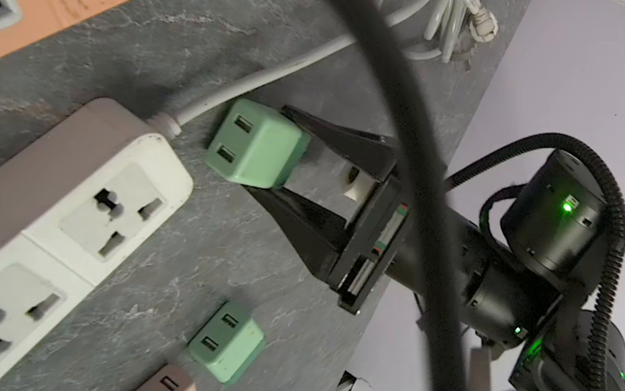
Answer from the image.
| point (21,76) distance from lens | 21 centimetres |
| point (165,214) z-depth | 26 centimetres |
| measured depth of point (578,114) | 66 centimetres |
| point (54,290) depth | 23 centimetres |
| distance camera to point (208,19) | 26 centimetres |
